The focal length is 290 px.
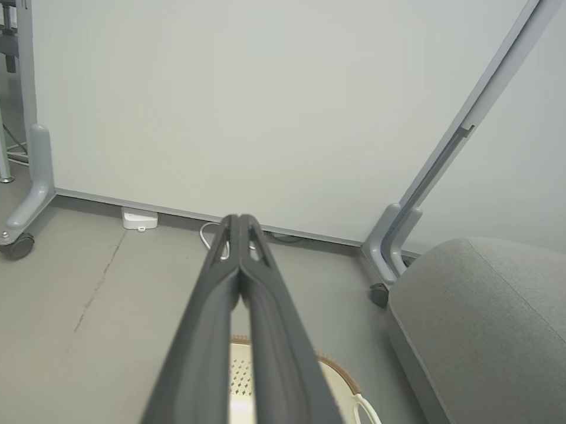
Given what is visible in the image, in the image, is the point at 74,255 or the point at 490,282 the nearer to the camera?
the point at 490,282

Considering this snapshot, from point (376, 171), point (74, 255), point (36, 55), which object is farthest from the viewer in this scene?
point (376, 171)

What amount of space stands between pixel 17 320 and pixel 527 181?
4.370ft

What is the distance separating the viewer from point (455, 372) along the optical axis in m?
0.516

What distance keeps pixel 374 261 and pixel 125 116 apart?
2.609ft

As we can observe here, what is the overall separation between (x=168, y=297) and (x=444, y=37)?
2.739 feet

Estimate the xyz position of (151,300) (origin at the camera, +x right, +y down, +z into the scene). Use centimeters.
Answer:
(-29.1, 19.7, 61.1)

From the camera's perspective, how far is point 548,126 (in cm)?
81.2

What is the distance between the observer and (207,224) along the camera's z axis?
0.879 m

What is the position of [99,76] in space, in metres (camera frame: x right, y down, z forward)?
(-0.384, -0.286, 0.547)

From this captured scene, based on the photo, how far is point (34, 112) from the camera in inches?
21.99

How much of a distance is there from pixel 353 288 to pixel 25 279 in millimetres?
828

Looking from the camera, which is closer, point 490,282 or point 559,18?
point 490,282

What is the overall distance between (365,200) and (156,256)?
1.968 feet

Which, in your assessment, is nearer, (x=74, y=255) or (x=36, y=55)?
(x=36, y=55)

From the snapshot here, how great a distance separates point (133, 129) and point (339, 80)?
482 mm

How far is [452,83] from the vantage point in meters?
0.701

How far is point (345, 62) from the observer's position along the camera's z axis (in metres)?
0.628

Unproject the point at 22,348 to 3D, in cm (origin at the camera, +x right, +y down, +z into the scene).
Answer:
(-45.3, 24.3, 44.0)

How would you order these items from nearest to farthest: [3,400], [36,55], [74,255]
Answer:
[3,400] < [36,55] < [74,255]

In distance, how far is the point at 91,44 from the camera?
0.511m

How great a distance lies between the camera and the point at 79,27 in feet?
1.611

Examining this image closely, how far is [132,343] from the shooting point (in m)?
0.524
